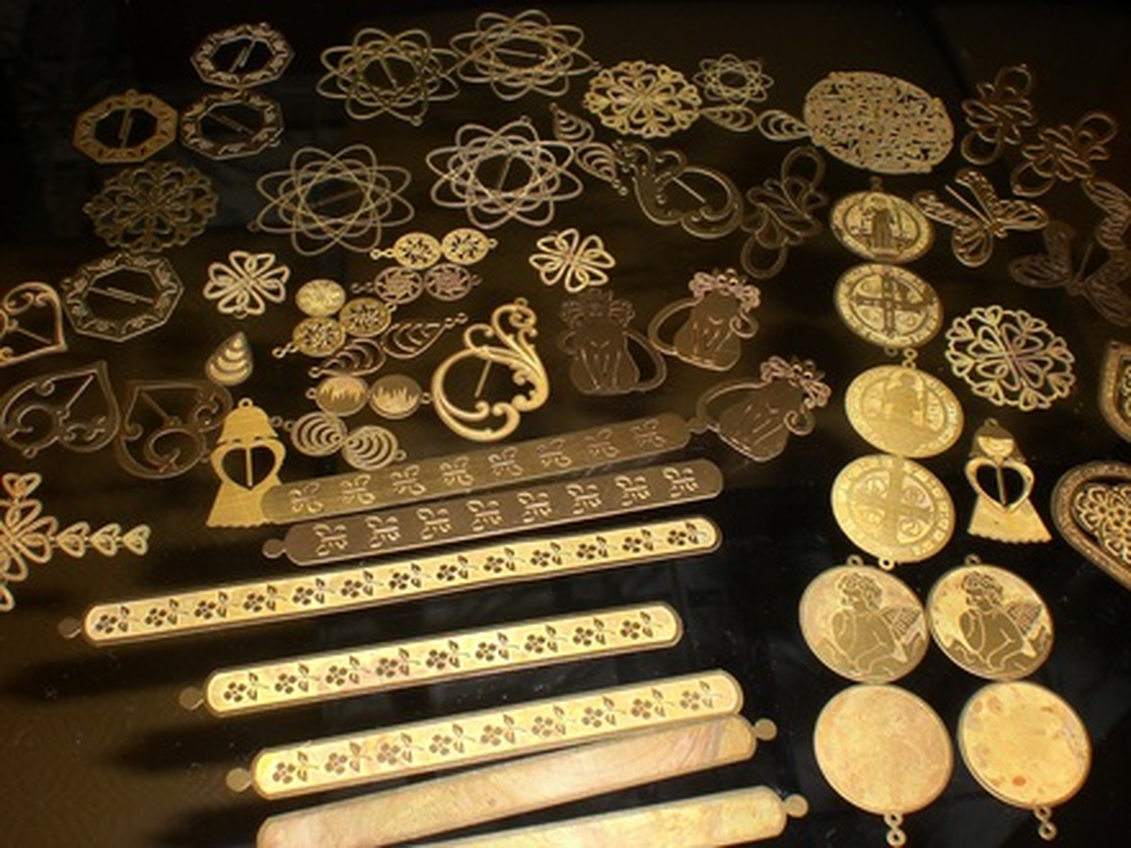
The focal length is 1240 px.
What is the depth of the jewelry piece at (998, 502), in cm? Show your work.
Edges: (993, 419), (1000, 542)
Physical size: about 3.5 cm
Size in pixels = sqrt((1000 - 993)^2 + (542 - 419)^2) = 123 px
Depth = focal length * physical size / size in pixels = 1240 * 3.5 / 123 = 35.3 cm
